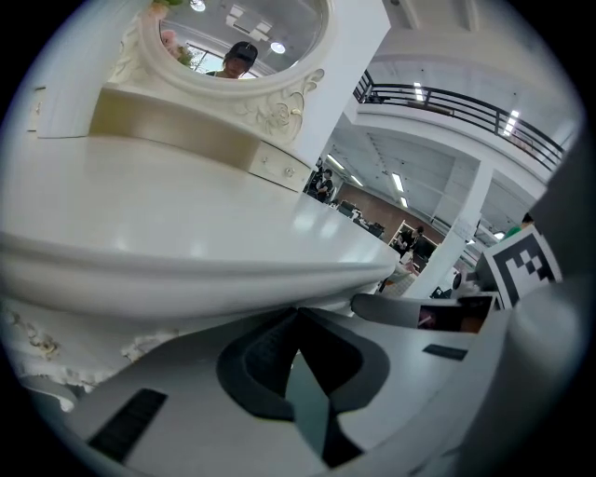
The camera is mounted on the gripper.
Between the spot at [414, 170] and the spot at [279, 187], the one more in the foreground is the spot at [279, 187].
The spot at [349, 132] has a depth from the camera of 2.8 meters.
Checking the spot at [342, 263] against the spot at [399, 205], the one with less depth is the spot at [342, 263].
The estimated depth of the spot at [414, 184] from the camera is 3.1 meters.
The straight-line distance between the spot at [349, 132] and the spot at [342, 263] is 3.8 meters.
